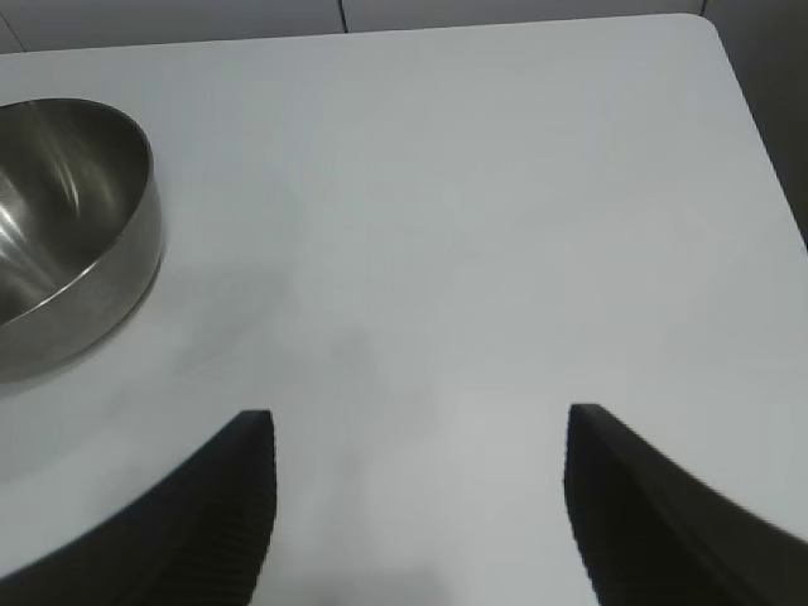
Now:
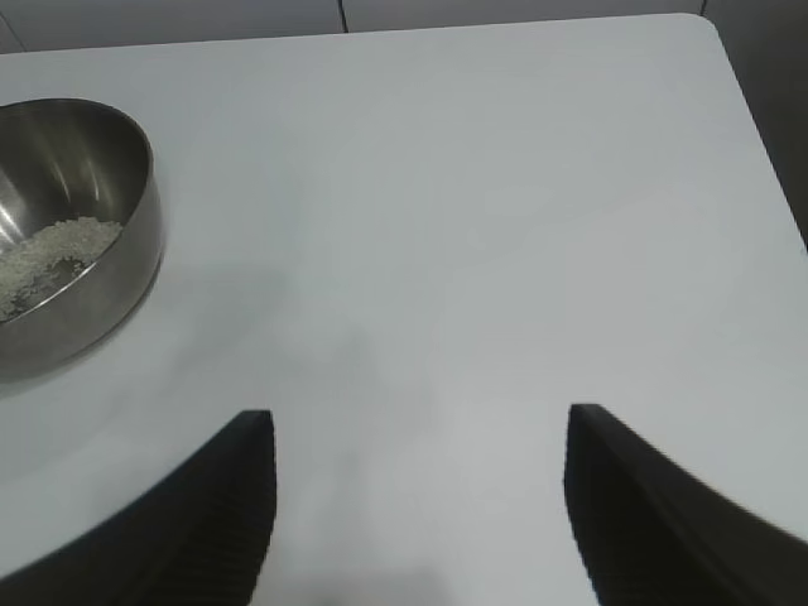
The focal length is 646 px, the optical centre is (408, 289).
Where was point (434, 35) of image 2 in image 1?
[434, 35]
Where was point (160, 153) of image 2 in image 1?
[160, 152]
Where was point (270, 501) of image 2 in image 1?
on the gripper
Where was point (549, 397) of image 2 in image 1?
[548, 396]
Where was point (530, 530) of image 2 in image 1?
[529, 530]
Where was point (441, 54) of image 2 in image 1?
[441, 54]
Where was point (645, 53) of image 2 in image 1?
[645, 53]
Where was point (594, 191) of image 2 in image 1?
[593, 191]
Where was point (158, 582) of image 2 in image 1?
on the gripper
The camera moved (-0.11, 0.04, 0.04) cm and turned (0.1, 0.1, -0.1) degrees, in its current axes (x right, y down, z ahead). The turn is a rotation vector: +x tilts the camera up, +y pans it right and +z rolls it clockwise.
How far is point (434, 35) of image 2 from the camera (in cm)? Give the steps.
Match in image 1: (434, 35)
Lens distortion: small
Corrected for the turn = (434, 35) rotated by (-0.1, -0.1, 0.1) degrees = (433, 36)
Parallax in x = 433 - 434 = -1 px, too small to triangulate
Depth by eye ~ 61.7 cm
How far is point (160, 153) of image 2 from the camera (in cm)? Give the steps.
Match in image 1: (160, 152)
Lens distortion: small
Corrected for the turn = (160, 152) rotated by (-0.1, -0.1, 0.1) degrees = (159, 153)
Parallax in x = 159 - 160 = -1 px, too small to triangulate
Depth by eye ~ 51.8 cm
